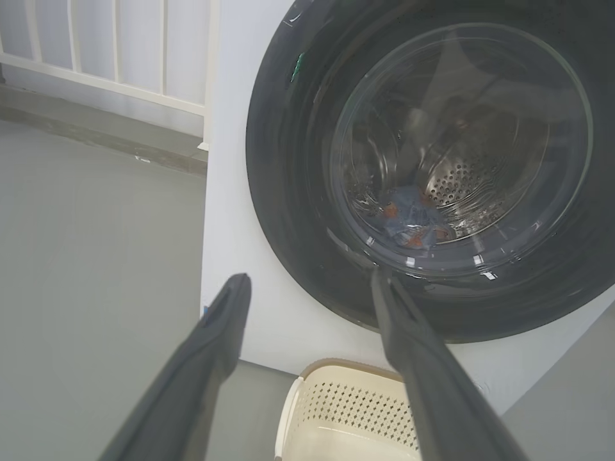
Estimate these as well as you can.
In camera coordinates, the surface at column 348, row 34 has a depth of 0.307 metres.
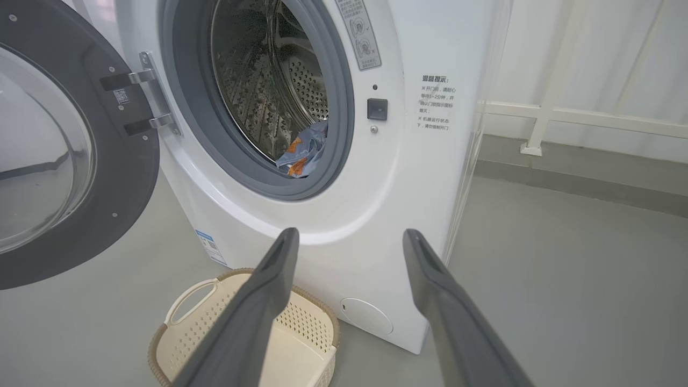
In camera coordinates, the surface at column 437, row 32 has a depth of 0.205 metres.
